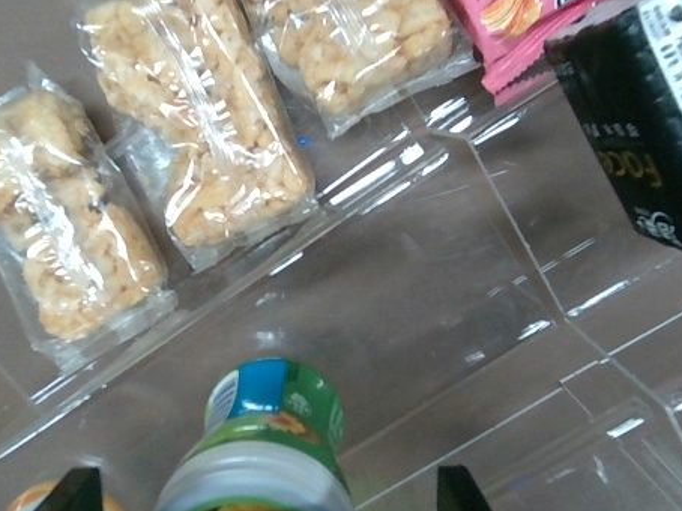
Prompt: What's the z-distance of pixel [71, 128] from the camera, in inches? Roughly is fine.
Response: 10 in, roughly.

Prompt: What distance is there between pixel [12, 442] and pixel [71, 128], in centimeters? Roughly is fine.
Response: My estimate is 19 cm.

